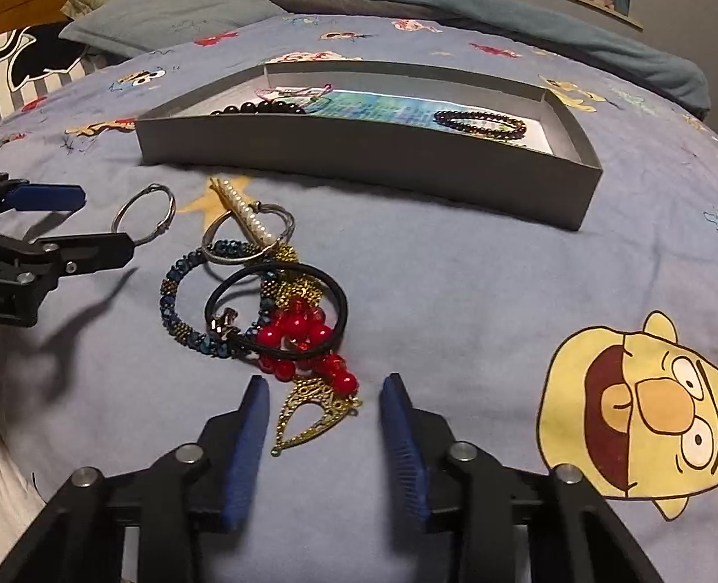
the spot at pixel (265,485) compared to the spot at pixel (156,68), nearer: The spot at pixel (265,485).
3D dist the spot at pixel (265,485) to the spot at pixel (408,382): 2.3 in.
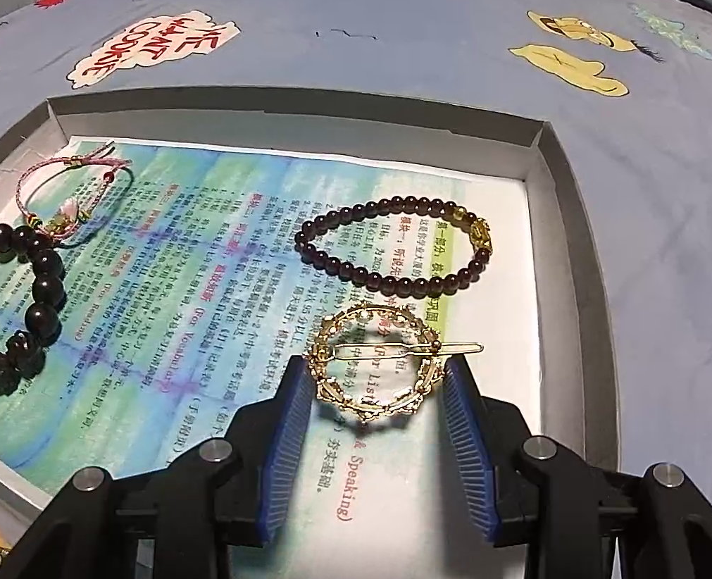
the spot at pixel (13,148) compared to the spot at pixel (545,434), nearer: The spot at pixel (545,434).
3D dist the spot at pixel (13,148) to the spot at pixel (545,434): 11.9 in.
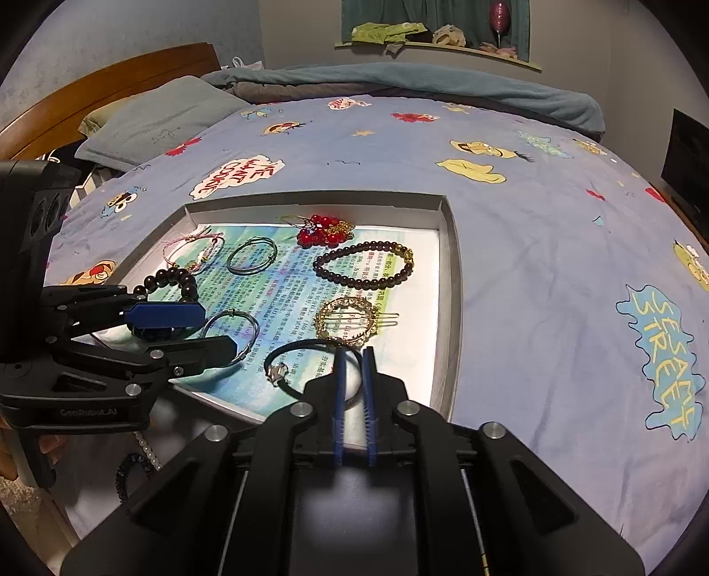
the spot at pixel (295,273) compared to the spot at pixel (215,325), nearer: The spot at pixel (215,325).
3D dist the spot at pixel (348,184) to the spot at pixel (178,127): 31.6 in.
